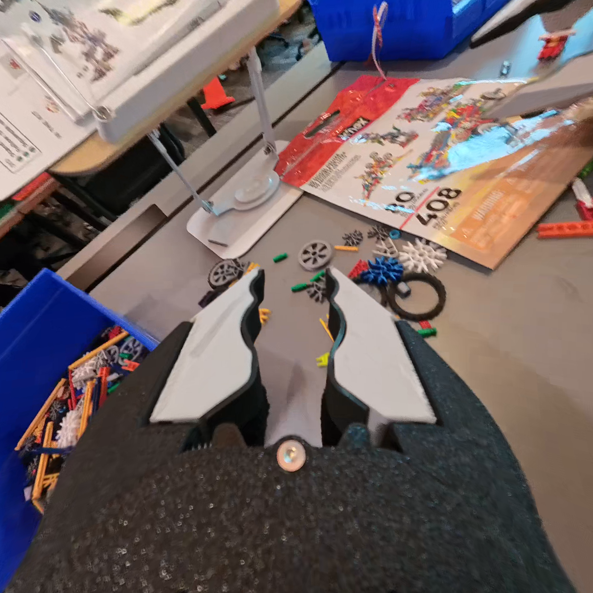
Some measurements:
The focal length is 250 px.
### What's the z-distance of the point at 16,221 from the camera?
About 122.5 centimeters.

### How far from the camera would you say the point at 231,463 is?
About 5.0 centimeters.

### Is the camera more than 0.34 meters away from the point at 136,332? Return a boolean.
False

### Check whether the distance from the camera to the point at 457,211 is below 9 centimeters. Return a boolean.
False

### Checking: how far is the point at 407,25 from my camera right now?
About 37.2 centimeters.

